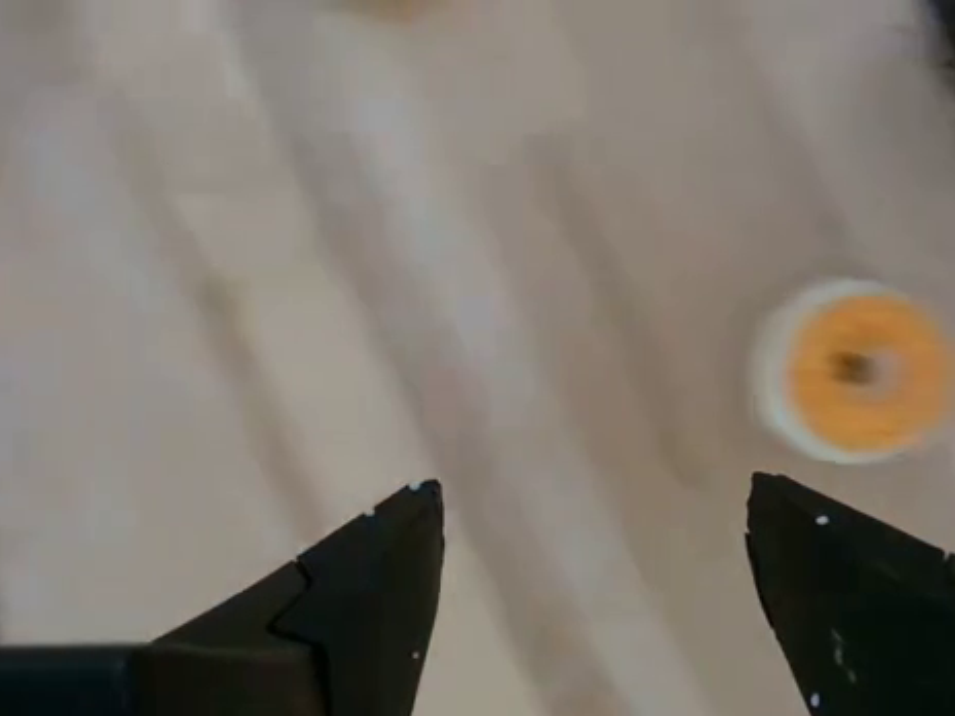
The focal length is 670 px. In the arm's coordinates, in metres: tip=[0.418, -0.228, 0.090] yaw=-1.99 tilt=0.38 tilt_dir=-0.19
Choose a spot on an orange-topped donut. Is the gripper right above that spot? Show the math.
Orange-topped donut: at (859, 371)
Going straight down, the gripper lands at: (590, 448)
Error right in the image ≈ 0.067 m
Error up in the image ≈ 0.021 m
Image right, in the arm's axes = (cos(yaw), sin(yaw)) = (cos(-1.99), sin(-1.99)) = (-0.407, -0.913)
Image up, in the arm's axes = (-sin(yaw), cos(yaw)) = (0.913, -0.407)
Move = error right · image right + error up · image up = 0.067 · (-0.407, -0.913) + 0.021 · (0.913, -0.407) = (-0.008, -0.070) m
New position = tip + move = (0.418, -0.228) + (-0.008, -0.070) = (0.410, -0.298) m
Distance to move = √((-0.008)² + (-0.070)²) = 0.070 m
Lined up (within 0.02 m)? 0.070 ≥ 0.02, so no
